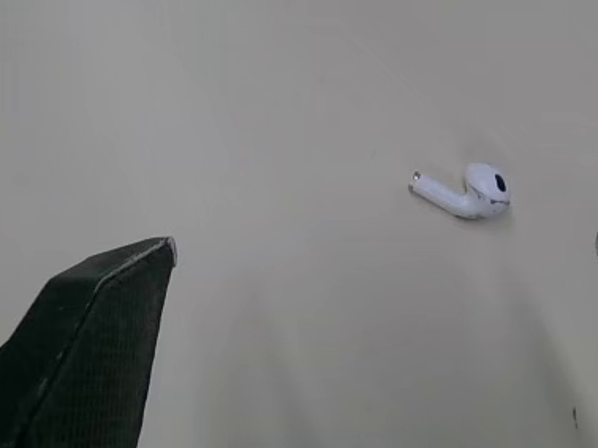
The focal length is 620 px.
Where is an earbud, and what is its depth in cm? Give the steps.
Pixel: (488, 195)
Endpoints: (410, 190), (508, 190)
Size in pixels = 508 - 410 = 98 px
Physical size ≈ 2.9 cm
Distance from the camera = focal length · physical size / size in pixels = 620 · 2.9 / 98 = 18.3 cm
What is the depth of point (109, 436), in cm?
7.4
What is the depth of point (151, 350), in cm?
9.3
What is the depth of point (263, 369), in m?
0.17
